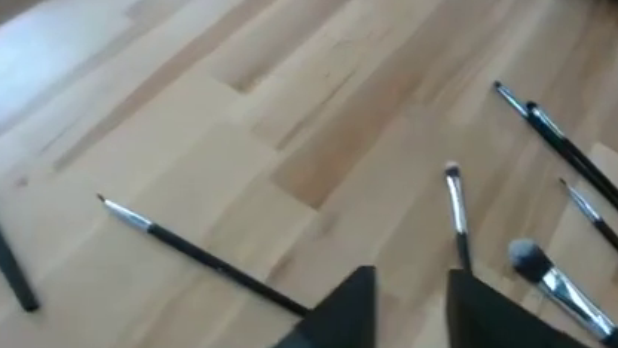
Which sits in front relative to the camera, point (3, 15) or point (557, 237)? Point (557, 237).
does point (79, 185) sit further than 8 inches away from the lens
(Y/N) Y.
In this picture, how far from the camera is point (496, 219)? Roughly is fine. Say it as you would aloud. Twelve inches.
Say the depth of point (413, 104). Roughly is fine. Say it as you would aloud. Thirteen inches.
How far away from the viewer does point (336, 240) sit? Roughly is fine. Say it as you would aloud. Eleven inches.
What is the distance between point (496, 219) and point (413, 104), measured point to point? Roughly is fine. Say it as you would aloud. Four inches.
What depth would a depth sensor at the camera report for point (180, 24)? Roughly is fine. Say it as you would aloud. Fifteen inches.
